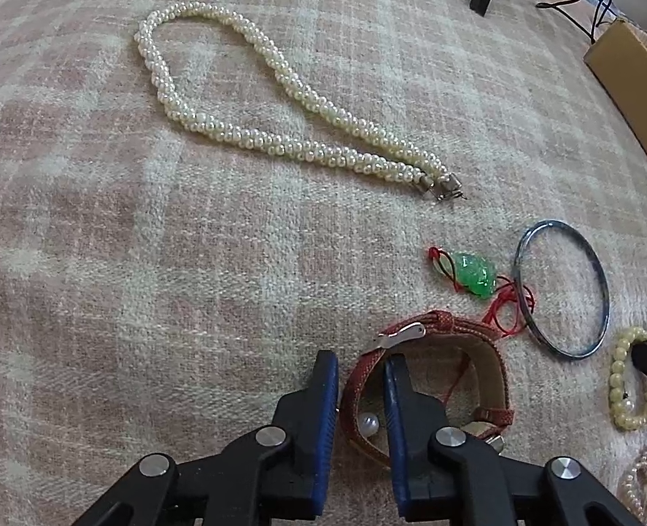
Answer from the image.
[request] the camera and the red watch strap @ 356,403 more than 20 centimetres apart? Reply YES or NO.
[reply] NO.
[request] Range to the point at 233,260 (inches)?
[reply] 5.0
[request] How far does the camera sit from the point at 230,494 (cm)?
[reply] 5.5
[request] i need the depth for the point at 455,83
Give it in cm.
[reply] 18.7
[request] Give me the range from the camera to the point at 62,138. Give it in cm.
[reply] 12.5
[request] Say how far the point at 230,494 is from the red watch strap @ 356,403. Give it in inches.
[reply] 2.3
